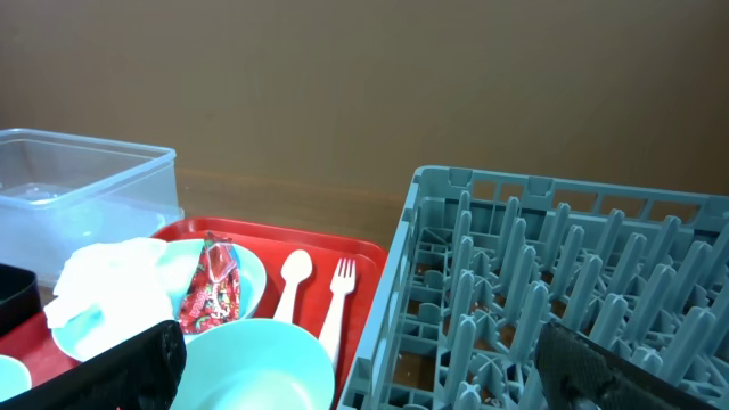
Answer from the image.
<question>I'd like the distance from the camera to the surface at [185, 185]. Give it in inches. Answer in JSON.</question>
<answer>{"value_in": 25.8}</answer>
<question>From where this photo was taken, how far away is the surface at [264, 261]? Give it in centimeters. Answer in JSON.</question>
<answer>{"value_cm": 44.5}</answer>
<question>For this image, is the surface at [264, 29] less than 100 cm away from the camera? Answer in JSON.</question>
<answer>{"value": true}</answer>
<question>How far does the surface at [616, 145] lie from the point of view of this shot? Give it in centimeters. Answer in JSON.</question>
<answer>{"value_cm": 50.9}</answer>
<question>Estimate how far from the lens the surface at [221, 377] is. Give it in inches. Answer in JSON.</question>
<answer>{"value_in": 11.1}</answer>
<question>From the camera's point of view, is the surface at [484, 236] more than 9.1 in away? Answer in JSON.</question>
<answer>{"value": true}</answer>
